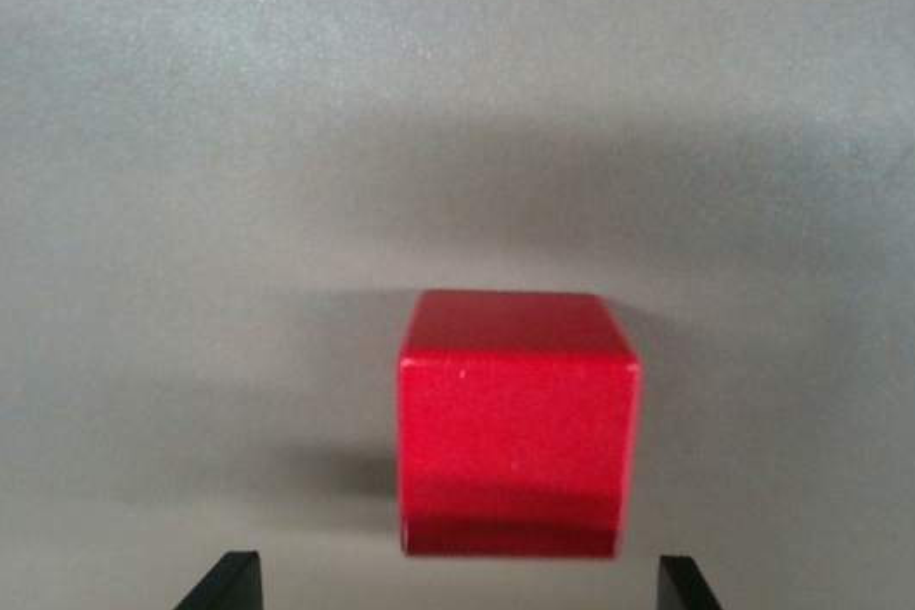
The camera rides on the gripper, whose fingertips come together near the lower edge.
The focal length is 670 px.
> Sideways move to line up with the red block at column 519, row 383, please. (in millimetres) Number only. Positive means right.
+14
